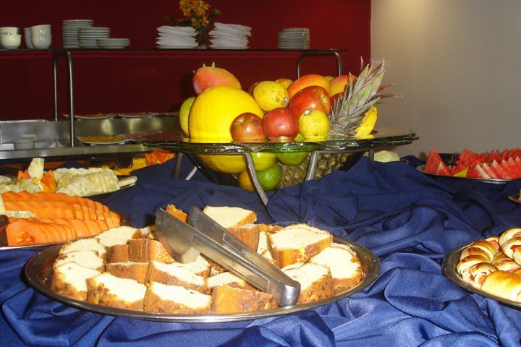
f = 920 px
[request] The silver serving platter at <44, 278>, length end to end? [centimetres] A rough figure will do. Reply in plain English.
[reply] Along its longest axis, the silver serving platter at <44, 278> measures 44 centimeters.
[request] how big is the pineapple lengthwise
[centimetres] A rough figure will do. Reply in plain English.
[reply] From one end to the other, the pineapple is roughly 28 centimeters.
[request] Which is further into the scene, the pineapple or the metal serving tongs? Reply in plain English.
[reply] Out of the pineapple and the metal serving tongs, the one further from the camera is the pineapple.
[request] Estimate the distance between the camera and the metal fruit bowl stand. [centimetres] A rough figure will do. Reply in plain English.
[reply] The range from the camera to the metal fruit bowl stand is 143 centimeters.
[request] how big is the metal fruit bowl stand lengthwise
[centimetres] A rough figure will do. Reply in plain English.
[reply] The maximum extent of the metal fruit bowl stand is roughly 44 centimeters.
